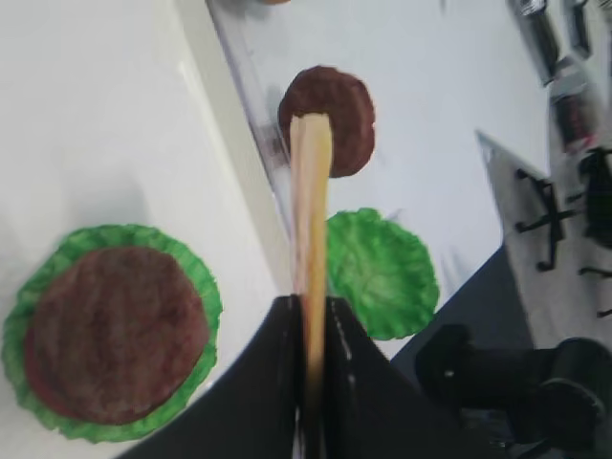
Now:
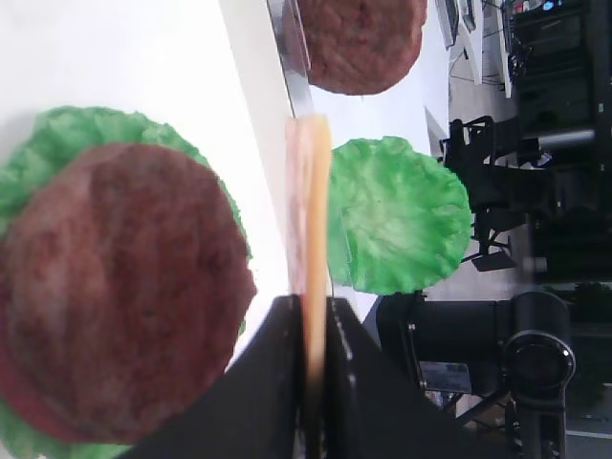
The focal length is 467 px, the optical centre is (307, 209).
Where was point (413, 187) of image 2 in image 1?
[388, 248]
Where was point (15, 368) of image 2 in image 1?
[37, 373]
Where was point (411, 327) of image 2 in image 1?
[449, 374]
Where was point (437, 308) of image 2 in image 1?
[477, 355]
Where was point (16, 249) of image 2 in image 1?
[37, 310]
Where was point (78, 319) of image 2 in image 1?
[67, 348]
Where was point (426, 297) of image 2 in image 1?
[472, 345]
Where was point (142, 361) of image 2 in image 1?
[110, 375]
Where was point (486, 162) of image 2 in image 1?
out of view
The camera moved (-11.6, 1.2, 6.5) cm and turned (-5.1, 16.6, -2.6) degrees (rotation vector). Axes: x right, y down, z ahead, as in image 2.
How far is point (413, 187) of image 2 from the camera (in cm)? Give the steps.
In image 1: (388, 248)
Lens distortion: small
Corrected for the turn = (388, 248) rotated by (5.1, -16.6, 2.6) degrees = (251, 206)
Parallax in x = 251 - 413 = -162 px
Pixels from centre = 251 - 307 = -56 px
Depth = (focal length × move right - pixels from centre × move ahead) / parallax = (467 × (-11.6) - (-56) × 6.5) / (-162) = (-5417.2 - (-364)) / (-162) = -5053.2 / (-162) = 31.2 cm
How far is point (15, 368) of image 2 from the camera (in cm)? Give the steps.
In image 1: (37, 373)
Lens distortion: small
Corrected for the turn = (37, 373) rotated by (5.1, -16.6, 2.6) degrees = (-183, 344)
Parallax in x = -183 - 15 = -198 px
Pixels from centre = -183 - 307 = -490 px
Depth = (focal length × move right - pixels from centre × move ahead) / parallax = (467 × (-11.6) - (-490) × 6.5) / (-198) = (-5417.2 - (-3185)) / (-198) = -2232.2 / (-198) = 11.3 cm
